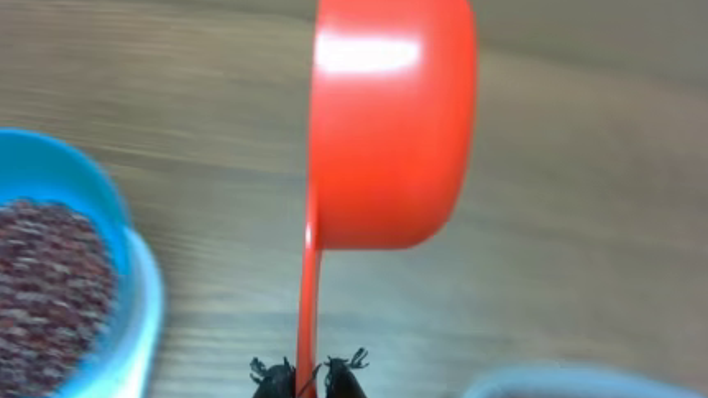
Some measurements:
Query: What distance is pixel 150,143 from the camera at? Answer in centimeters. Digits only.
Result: 40.6
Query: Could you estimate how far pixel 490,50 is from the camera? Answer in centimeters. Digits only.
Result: 47.3
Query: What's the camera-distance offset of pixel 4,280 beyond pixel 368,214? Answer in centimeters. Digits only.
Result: 19.7
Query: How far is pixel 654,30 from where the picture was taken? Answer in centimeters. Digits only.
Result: 44.0
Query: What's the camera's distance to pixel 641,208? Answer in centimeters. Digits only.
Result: 42.0
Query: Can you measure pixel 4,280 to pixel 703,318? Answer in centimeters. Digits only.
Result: 45.8
